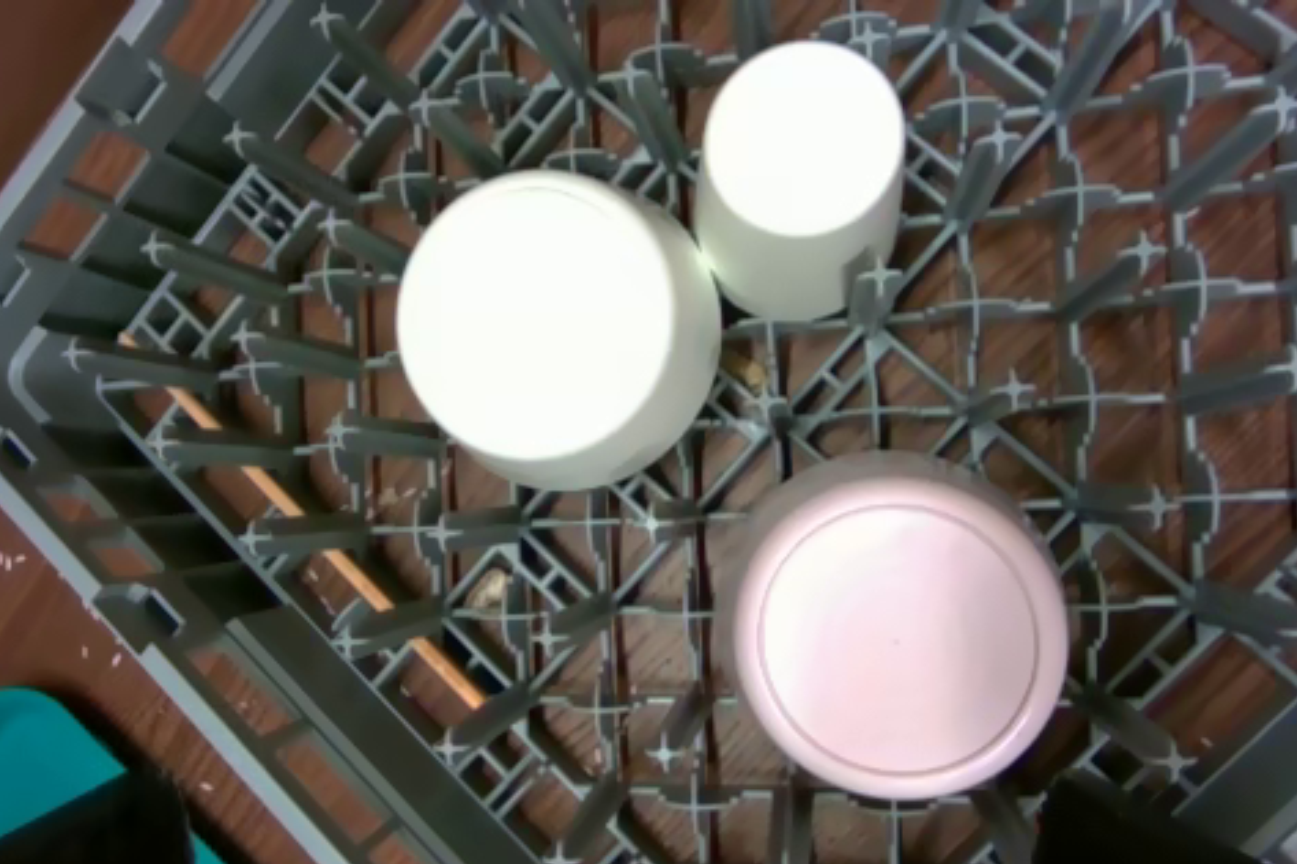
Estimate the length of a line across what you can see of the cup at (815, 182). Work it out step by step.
Physical size: about 5.8 cm
Opposite edges: (701, 174), (901, 189)
Apparent size = sqrt((901 - 701)^2 + (189 - 174)^2) = 201 px
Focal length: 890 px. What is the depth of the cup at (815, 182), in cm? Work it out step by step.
Distance = focal length * physical size / apparent size = 890 * 5.8 / 201 = 25.7 cm
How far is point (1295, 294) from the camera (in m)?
0.313
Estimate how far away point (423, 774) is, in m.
0.370
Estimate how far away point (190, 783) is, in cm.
43.4
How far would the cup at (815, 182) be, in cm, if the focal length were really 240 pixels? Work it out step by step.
Distance = focal length * physical size / apparent size = 240 * 5.8 / 201 = 6.9 cm
